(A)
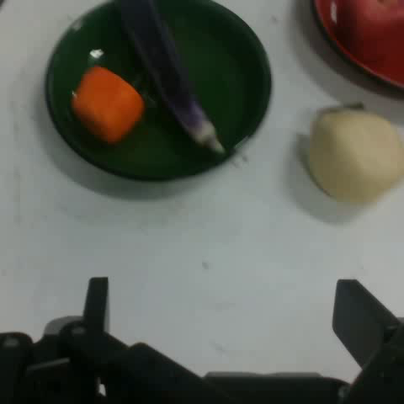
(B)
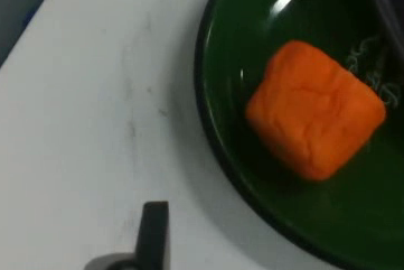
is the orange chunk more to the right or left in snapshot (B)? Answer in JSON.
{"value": "right"}

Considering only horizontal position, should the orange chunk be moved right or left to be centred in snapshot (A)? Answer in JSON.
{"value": "right"}

